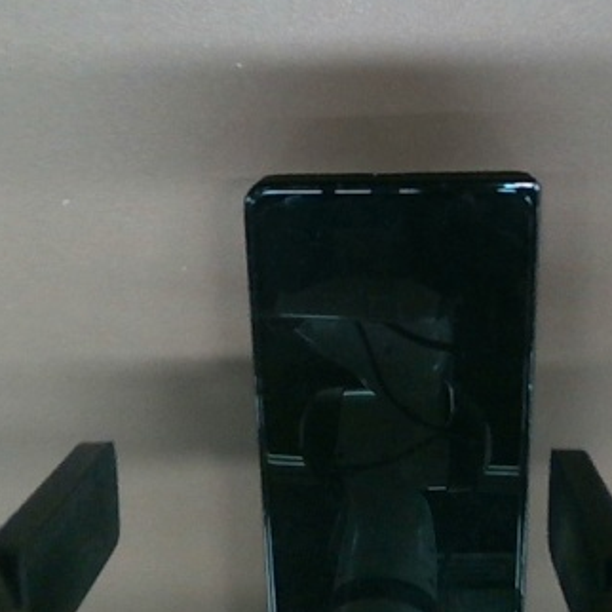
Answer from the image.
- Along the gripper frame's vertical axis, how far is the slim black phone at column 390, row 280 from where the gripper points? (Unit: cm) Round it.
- Up: 4cm
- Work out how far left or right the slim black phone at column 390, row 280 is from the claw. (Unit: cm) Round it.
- Right: 1cm
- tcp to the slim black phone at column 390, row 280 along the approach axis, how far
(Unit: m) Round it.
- Around 0.02m
